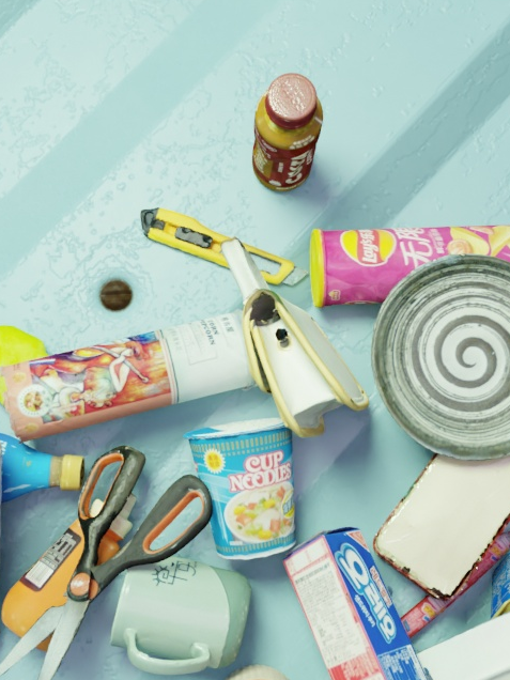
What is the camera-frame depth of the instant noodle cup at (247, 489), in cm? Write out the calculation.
Edges: (239, 421), (239, 559)
Real span parallel to the image plane ≈ 12.1 cm
Span in pixels = 559 - 421 = 138 px
Focal length ≈ 980 px
Distance = focal length * real span / span in pixels = 980 * 12.1 / 138 = 85.9 cm
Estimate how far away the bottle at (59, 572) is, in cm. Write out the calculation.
Edges: (2, 623), (135, 498)
Real span parallel to the image plane ≈ 15.8 cm
Span in pixels = sqrt((135 - 2)^2 + (623 - 498)^2) = 183 px
Distance = focal length * real span / span in pixels = 980 * 15.8 / 183 = 84.6 cm
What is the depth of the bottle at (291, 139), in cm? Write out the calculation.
Edges: (291, 73), (284, 191)
Real span parallel to the image plane ≈ 10.3 cm
Span in pixels = sqrt((291 - 284)^2 + (191 - 73)^2) = 118 px
Distance = focal length * real span / span in pixels = 980 * 10.3 / 118 = 85.5 cm
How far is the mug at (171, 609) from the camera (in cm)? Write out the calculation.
Edges: (114, 616), (248, 616)
Real span parallel to the image plane ≈ 11.3 cm
Span in pixels = 248 - 114 = 134 px
Distance = focal length * real span / span in pixels = 980 * 11.3 / 134 = 82.6 cm
